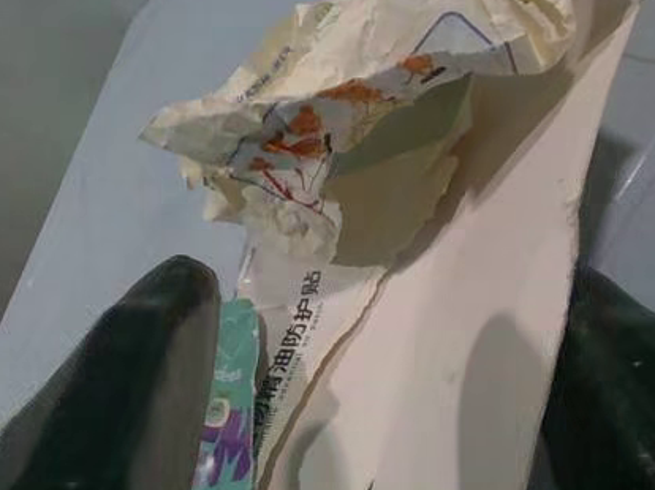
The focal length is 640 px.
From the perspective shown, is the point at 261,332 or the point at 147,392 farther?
the point at 261,332

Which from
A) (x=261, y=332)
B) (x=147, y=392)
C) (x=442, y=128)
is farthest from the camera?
(x=261, y=332)

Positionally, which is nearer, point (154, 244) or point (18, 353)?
point (154, 244)

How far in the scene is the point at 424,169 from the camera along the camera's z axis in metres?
0.16

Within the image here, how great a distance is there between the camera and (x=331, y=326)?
0.18 meters

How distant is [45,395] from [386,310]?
11.2 centimetres

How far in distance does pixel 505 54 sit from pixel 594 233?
0.143ft

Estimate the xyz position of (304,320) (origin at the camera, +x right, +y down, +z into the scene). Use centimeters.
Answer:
(-0.7, 2.2, 19.3)

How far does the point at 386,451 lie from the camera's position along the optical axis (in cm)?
14.6

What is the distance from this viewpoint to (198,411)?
8.9 centimetres

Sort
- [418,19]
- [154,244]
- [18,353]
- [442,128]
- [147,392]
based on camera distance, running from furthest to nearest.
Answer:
[18,353] > [154,244] > [442,128] > [418,19] > [147,392]

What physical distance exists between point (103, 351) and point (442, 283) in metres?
0.10

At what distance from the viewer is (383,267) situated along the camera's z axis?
6.95 inches

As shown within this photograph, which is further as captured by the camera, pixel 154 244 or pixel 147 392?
pixel 154 244

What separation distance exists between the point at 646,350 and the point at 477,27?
0.224 ft

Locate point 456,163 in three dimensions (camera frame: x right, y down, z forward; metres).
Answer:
(0.032, -0.021, 0.163)

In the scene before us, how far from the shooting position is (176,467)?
0.250 ft

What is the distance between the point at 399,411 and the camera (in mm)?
149

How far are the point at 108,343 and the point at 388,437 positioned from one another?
0.09 metres

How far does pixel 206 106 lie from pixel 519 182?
0.07 m

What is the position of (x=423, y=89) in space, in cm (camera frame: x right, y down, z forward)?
(1.9, -3.2, 13.0)

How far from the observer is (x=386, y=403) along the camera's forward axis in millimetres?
155

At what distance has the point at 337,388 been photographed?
0.17 metres
